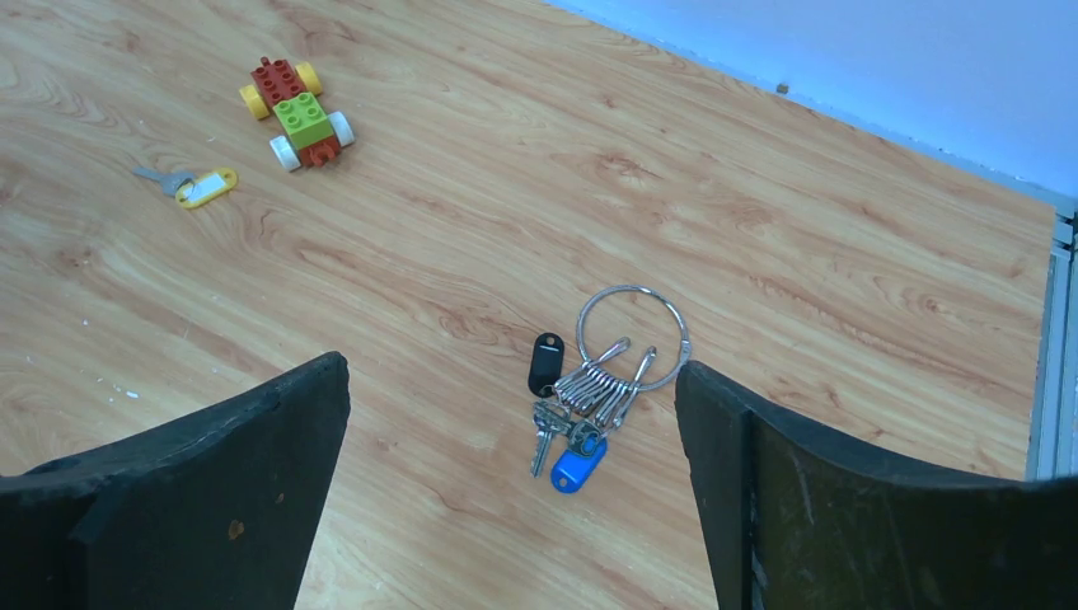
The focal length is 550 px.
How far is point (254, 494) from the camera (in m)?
0.10
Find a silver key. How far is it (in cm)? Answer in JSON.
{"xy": [169, 181], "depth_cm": 43.7}
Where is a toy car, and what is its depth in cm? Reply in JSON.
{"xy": [286, 88], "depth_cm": 44.6}
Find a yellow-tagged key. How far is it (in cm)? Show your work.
Location: (215, 183)
Opposite edges: (179, 203), (236, 172)
Size in pixels = sqrt((236 - 179)^2 + (203 - 172)^2) = 65 px
Real size ≈ 4.9 cm
Depth = focal length * real size / size in pixels = 550 * 4.9 / 65 = 41.5 cm
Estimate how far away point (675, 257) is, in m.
0.44
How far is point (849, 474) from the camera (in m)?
0.07
